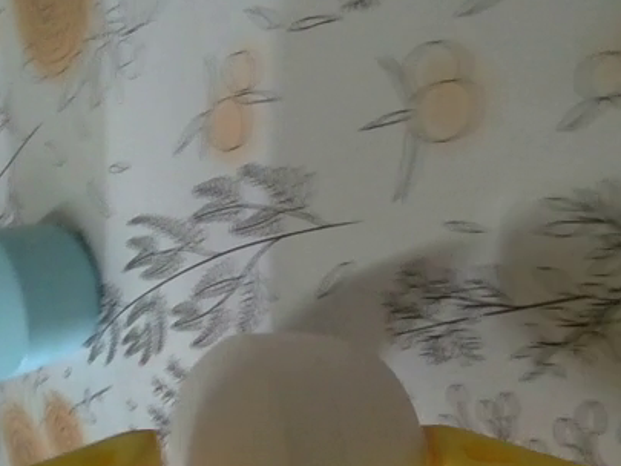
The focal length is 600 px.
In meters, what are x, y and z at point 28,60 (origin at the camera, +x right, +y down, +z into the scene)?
(-0.083, -0.050, 0.170)

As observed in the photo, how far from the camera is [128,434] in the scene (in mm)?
87

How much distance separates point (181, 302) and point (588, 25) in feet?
0.338

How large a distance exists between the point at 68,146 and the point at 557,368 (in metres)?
0.136

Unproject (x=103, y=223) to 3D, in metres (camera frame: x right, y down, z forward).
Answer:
(-0.056, -0.003, 0.159)

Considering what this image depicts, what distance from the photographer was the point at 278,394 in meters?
0.086

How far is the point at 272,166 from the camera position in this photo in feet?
0.380

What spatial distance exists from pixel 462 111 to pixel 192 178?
0.213 feet

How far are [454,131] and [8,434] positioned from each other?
22.8cm

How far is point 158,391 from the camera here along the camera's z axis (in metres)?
0.157

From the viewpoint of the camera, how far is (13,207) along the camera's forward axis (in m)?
0.194

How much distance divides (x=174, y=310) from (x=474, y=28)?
3.77 inches

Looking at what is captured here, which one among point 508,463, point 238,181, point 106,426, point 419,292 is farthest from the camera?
point 106,426

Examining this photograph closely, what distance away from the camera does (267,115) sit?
0.114 meters

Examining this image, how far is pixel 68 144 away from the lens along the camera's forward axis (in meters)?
0.164

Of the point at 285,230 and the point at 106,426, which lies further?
the point at 106,426

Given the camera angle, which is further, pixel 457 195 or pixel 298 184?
pixel 298 184

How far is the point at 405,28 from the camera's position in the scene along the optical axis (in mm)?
92

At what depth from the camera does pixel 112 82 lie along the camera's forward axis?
14.5 centimetres

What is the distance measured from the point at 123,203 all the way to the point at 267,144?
5.4cm

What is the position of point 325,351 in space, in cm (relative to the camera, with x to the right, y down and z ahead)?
(0.2, 1.9, 9.4)

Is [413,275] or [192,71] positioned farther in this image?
[192,71]

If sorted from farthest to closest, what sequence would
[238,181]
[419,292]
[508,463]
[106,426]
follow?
[106,426] → [238,181] → [419,292] → [508,463]
